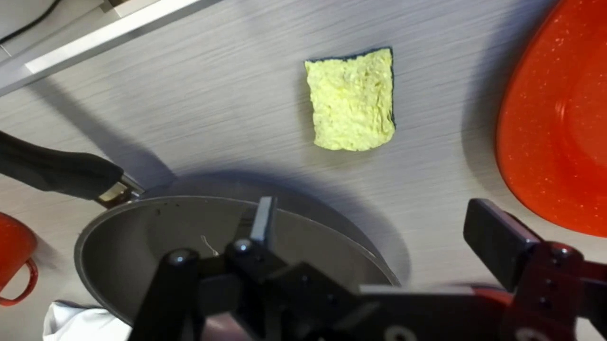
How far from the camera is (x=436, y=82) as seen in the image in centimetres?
22.5

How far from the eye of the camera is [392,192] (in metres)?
0.297

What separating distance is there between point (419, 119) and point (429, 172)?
2.08 inches

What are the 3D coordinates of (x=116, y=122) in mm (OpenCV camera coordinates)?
(-150, -39, 279)

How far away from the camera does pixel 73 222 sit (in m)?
0.383

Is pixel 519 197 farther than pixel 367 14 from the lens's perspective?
Yes

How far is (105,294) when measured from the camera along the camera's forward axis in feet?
1.258

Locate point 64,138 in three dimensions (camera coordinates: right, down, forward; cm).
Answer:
(-20.3, -2.8, 29.7)

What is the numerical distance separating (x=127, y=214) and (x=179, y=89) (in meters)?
0.145

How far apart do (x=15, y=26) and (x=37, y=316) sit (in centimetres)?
55.6

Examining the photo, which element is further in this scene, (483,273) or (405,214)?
(483,273)

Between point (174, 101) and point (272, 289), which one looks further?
point (174, 101)

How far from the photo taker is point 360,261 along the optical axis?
1.152 ft

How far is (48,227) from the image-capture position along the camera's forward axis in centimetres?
39.5

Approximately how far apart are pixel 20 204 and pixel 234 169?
25.4 cm

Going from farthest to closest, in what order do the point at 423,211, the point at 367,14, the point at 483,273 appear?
the point at 483,273 → the point at 423,211 → the point at 367,14

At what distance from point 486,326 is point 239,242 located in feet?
0.243

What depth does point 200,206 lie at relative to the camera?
336 mm

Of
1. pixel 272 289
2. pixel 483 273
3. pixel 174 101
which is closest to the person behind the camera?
pixel 272 289

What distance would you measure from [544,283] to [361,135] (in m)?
0.154

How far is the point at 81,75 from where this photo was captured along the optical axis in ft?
0.828

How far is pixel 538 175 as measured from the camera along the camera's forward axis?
0.241 m

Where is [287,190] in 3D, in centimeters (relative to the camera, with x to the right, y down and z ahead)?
(-1.4, 1.6, 29.5)
